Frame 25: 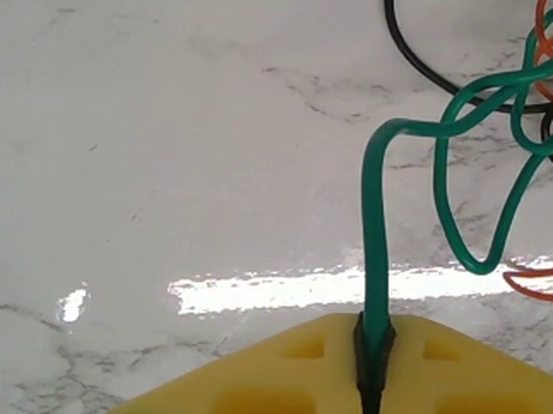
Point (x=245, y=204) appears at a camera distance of 192 mm.
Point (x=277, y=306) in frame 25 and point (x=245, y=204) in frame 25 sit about 34 mm from each other.
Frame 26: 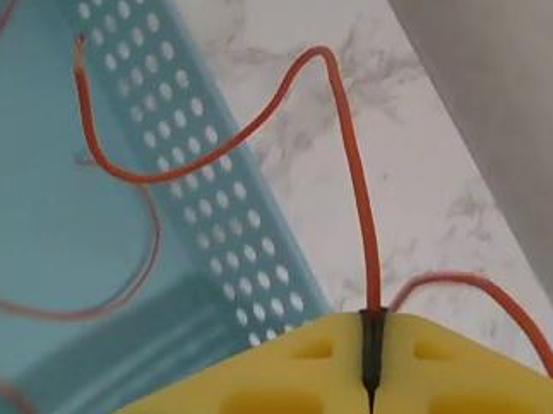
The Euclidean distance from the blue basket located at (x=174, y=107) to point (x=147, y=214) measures 66 mm.
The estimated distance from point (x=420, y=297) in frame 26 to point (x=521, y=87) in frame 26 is 218 mm.
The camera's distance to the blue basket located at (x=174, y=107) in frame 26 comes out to 329 mm.
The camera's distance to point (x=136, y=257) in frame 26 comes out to 358 mm.
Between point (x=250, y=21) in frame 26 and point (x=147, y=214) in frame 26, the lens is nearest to point (x=147, y=214) in frame 26.
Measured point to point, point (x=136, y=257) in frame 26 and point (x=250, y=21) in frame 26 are 179 mm apart.
